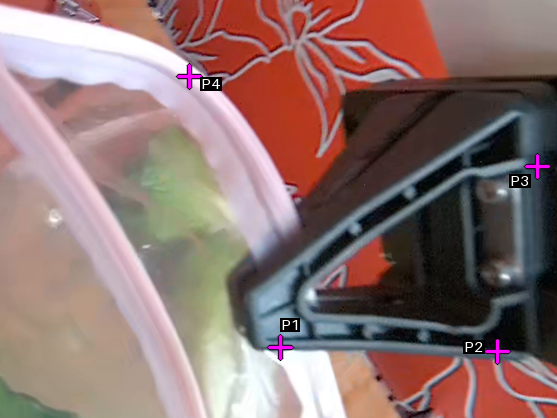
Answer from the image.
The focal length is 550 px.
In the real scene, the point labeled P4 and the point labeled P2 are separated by 10.0 centimeters, point to point.
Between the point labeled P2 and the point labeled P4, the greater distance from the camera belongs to the point labeled P2.
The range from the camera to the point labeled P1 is 13.0 centimeters.
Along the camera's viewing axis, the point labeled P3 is 13.9 centimeters out.
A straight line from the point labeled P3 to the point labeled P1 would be 7.3 centimeters long.
